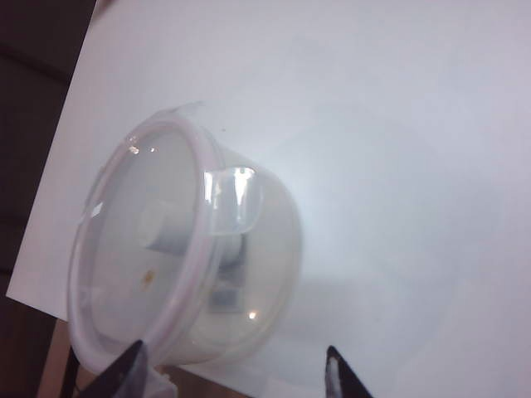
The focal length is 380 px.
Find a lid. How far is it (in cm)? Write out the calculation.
Location: (164, 199)
Opposite edges: (76, 353), (213, 141)
Span in pixels = √((213 − 76)² + (353 − 141)²) = 252 px
Real span ≈ 15.1 cm
Distance from the camera = focal length × real span ÷ span in pixels = 380 × 15.1 ÷ 252 = 22.8 cm
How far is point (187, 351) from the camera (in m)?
0.291
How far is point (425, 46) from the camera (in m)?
0.216
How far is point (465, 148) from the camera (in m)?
0.183
